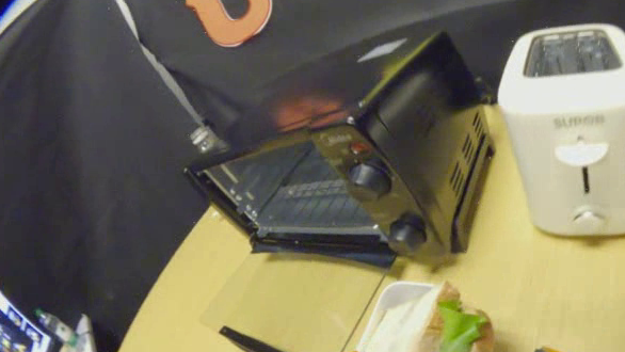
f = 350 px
lens-to-point (303,182) distance ... 55.0 centimeters
farther object (point (446,114) | point (330,158)) ... point (446,114)
point (599,192) depth (from camera) ... 19.8 centimeters
point (181,95) depth value ... 119.9 centimeters
depth reading for point (623,78) ... 15.9 centimeters
point (595,239) z distance from camera ... 23.1 centimeters
point-to-point distance point (623,78)–point (330,158) ... 23.1 centimeters
